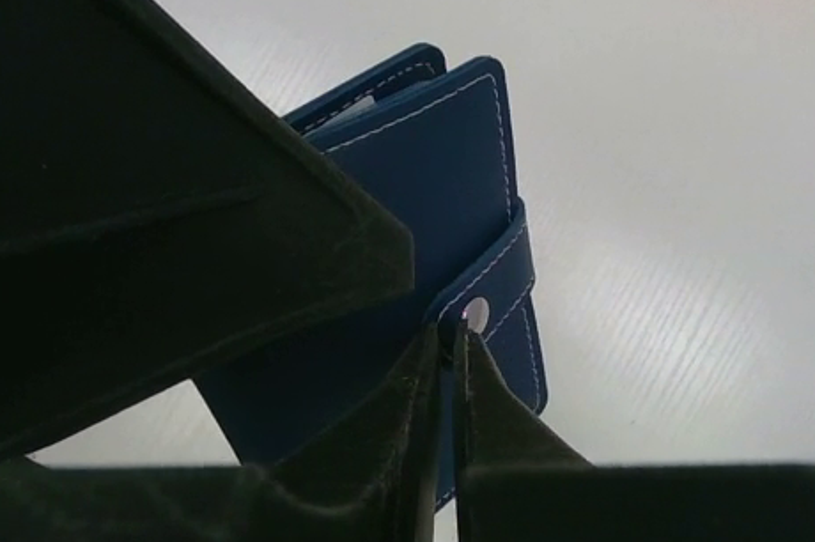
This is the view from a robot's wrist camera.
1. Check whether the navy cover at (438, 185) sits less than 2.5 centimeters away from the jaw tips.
Nope
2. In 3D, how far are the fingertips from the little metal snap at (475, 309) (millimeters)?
10
